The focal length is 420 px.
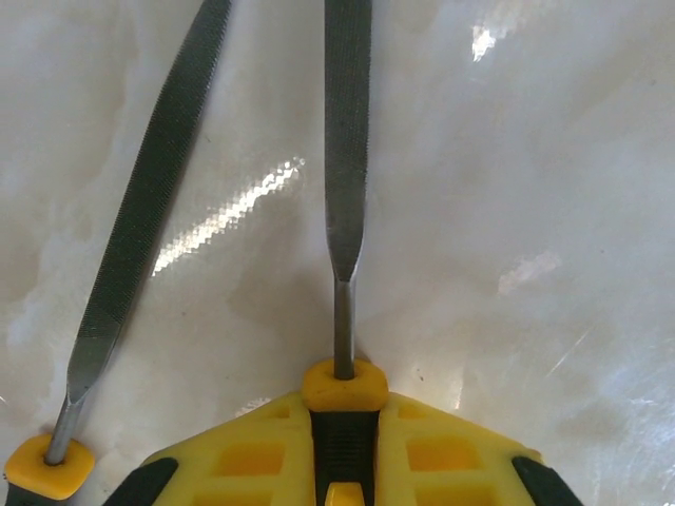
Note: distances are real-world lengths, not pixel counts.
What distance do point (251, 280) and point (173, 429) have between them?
46 millimetres

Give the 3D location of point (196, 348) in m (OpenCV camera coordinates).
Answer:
(-0.031, 0.020, 0.090)

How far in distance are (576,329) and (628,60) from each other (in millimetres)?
48

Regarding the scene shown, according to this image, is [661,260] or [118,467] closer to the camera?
[661,260]

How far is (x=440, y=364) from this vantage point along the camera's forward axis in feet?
0.284

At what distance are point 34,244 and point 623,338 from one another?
4.72 inches

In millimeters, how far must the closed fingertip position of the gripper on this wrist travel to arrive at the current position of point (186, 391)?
36

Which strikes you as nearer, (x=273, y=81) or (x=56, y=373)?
(x=273, y=81)

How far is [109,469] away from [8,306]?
0.161ft

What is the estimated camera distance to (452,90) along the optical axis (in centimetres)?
6.7

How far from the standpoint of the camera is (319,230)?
0.077m

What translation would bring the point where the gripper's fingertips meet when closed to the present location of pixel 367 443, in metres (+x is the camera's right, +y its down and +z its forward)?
(0.005, 0.002, -0.010)

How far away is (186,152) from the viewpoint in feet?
0.241

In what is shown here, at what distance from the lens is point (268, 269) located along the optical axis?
0.081m

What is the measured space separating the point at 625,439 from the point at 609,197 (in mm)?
56

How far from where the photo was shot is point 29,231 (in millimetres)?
83

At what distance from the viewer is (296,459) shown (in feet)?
0.209

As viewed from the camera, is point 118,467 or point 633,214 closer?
point 633,214

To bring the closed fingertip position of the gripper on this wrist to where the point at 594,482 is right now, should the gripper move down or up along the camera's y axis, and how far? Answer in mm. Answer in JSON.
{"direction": "down", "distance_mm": 17}

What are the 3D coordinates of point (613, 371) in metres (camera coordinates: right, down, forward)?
(0.057, 0.023, 0.084)

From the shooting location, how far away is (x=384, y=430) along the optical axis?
0.236 ft

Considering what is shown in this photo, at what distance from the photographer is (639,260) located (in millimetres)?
75

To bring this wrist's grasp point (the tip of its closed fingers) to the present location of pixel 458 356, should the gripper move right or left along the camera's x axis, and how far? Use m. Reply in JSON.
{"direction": "right", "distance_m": 0.024}

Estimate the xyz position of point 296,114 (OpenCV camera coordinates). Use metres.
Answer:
(-0.007, -0.024, 0.070)
